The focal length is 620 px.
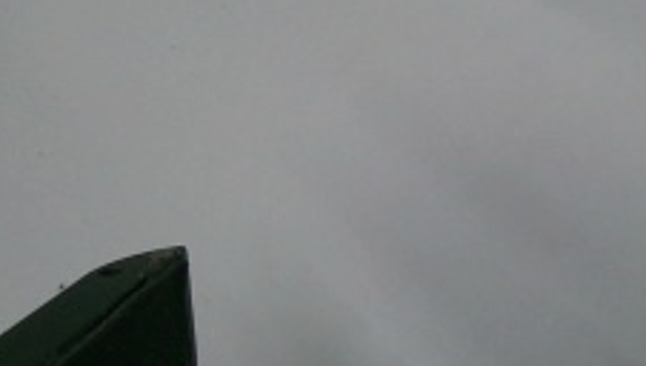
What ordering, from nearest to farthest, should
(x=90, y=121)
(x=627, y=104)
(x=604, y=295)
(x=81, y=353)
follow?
(x=81, y=353)
(x=604, y=295)
(x=627, y=104)
(x=90, y=121)

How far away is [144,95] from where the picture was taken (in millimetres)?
199

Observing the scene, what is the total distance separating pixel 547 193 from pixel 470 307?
3.5cm

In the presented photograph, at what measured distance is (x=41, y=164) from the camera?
0.628 ft

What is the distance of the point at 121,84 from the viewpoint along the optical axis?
0.672 feet

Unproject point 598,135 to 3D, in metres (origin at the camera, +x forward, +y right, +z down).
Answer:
(0.147, 0.069, -0.012)

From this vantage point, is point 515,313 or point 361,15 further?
point 361,15

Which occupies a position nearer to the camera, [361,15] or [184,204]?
[184,204]

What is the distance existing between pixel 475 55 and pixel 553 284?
0.247 ft

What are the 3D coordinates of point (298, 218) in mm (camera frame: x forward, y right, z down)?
(156, -5, 9)

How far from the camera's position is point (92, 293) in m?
0.078

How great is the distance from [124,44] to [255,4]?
44 mm

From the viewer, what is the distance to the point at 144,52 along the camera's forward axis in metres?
0.212

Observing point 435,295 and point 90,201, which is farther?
point 90,201

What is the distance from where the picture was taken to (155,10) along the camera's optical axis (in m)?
0.225

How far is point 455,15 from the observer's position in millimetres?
186

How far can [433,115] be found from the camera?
0.540ft

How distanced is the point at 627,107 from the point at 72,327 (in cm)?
13.5

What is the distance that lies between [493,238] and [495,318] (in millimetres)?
20

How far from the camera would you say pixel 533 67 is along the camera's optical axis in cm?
16.6

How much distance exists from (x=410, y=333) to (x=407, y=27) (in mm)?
99

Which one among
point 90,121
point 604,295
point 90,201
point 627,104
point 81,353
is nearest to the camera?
point 81,353

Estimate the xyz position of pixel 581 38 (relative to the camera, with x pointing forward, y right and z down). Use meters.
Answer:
(0.168, 0.073, -0.041)
